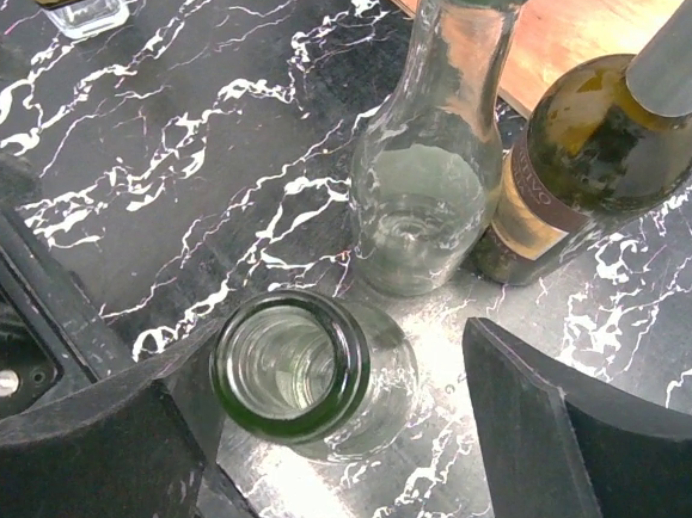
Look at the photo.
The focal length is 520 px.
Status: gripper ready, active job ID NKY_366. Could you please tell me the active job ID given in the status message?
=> The active job ID is NKY_366.
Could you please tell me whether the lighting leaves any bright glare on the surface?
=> Yes, there is a bright patch of glare on the surface near the bottom of the photo.
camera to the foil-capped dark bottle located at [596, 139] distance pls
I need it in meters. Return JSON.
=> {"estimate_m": 0.208}
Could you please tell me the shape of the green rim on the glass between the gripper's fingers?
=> Round, like a ring
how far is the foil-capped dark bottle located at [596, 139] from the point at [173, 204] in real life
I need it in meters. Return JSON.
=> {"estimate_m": 0.327}
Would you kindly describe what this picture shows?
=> A gripper's dark fingers are on either side of a clear glass vessel with a green rim, with a clear glass bottle and a dark wine bottle nearby on a black surface with white marble-like veins.
